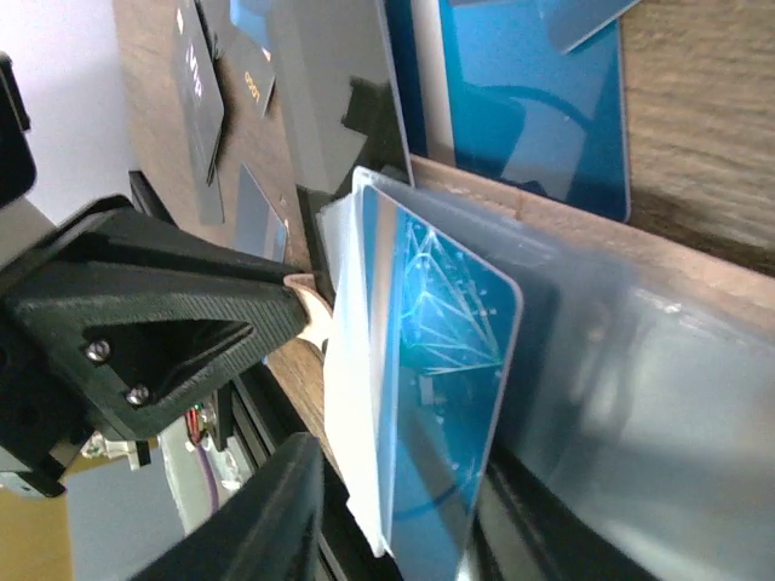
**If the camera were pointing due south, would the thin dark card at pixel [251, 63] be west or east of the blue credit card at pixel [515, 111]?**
east

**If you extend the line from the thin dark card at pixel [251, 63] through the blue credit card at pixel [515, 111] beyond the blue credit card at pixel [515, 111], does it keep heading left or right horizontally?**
right

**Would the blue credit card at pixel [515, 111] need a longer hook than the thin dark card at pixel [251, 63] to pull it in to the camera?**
no

